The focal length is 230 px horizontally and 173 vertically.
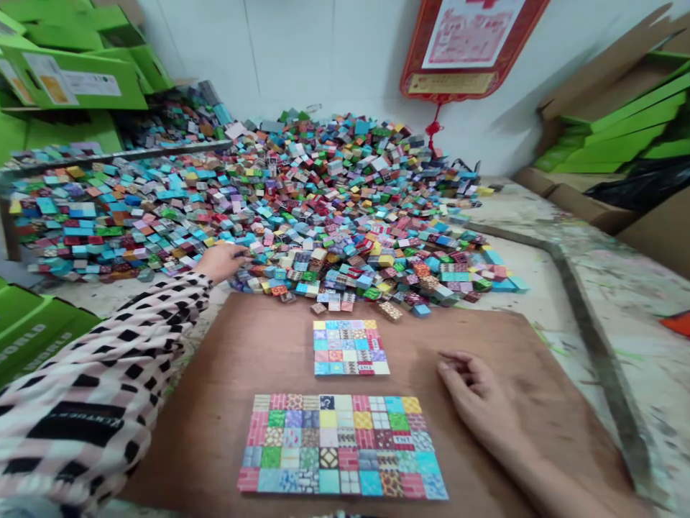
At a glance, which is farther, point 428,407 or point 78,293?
point 78,293

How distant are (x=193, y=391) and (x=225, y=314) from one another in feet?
0.496

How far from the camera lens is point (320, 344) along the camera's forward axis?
33.9cm

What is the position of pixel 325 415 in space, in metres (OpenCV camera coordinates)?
(-0.026, 0.248, 0.267)

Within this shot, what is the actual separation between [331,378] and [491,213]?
31.49 inches

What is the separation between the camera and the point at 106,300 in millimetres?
387

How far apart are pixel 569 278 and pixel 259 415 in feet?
2.090

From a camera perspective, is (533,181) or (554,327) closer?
(554,327)

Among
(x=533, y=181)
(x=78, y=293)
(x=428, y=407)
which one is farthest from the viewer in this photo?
(x=533, y=181)

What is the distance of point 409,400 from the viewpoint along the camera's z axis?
29.5 cm

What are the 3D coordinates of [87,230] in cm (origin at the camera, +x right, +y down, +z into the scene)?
(-51.7, -7.7, 37.4)

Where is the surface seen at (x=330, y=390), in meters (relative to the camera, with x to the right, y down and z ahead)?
(-0.023, 0.237, 0.308)

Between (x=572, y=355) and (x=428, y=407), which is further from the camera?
(x=572, y=355)

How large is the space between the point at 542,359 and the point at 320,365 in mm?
331

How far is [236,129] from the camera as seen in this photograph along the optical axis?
0.778m

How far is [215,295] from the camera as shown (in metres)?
0.416

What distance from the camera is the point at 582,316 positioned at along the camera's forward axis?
467 mm

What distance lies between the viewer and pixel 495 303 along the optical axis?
1.576 ft

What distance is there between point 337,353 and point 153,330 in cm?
24.0

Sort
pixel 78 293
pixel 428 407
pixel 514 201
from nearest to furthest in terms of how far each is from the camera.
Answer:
1. pixel 428 407
2. pixel 78 293
3. pixel 514 201

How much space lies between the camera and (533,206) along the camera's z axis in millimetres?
876

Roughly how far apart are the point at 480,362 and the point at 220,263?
1.307 feet

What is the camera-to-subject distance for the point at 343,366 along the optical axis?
0.318 metres
